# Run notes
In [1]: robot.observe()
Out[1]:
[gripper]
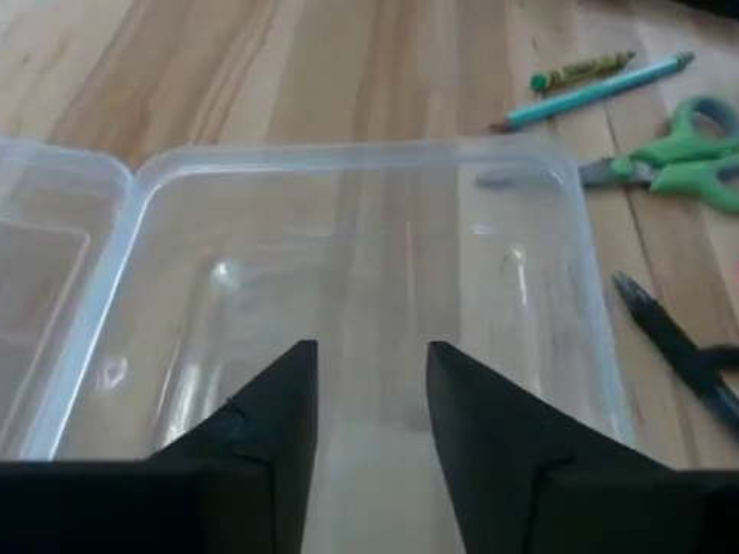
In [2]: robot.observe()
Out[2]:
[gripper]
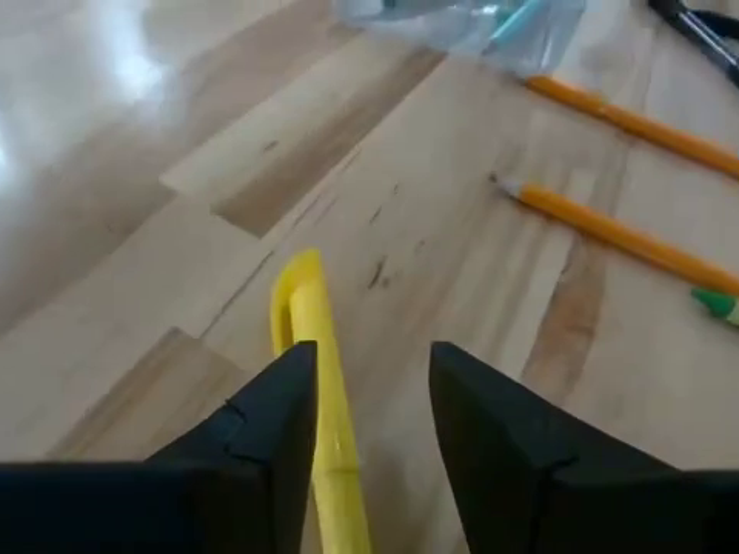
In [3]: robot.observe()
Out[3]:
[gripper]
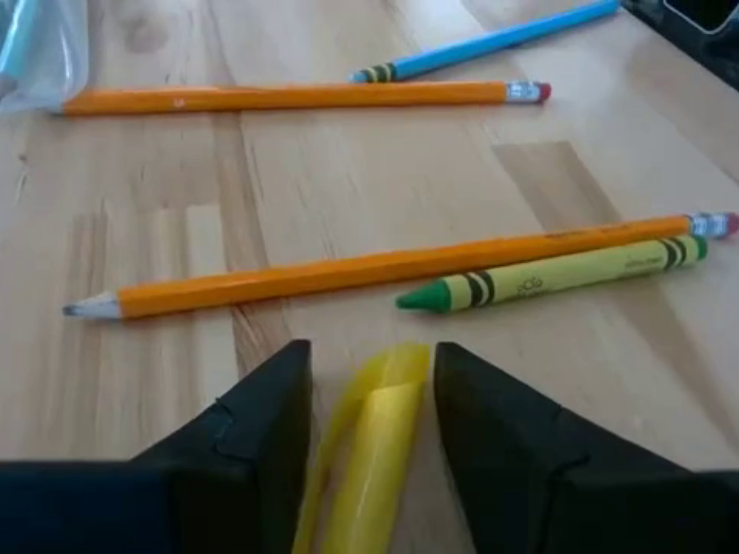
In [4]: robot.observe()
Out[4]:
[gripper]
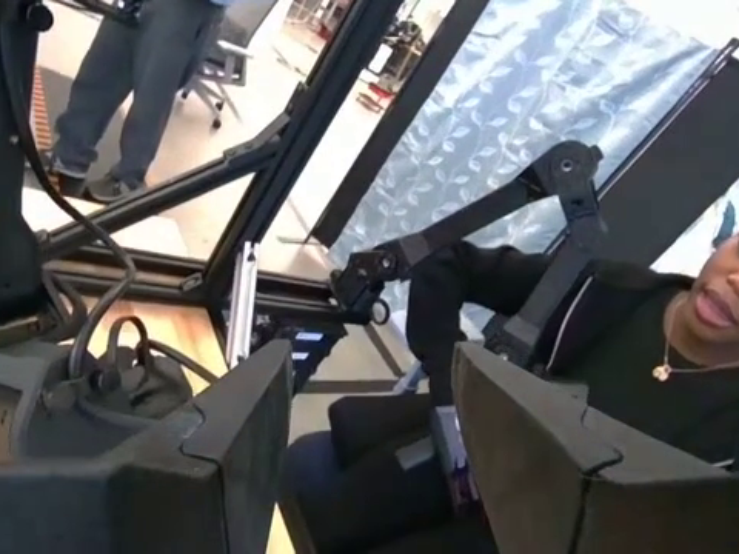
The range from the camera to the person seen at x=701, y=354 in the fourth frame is 0.667 m.
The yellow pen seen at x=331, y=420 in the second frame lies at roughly 0.118 m from the camera.
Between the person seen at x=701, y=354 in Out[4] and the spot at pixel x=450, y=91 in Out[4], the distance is 1.755 m.
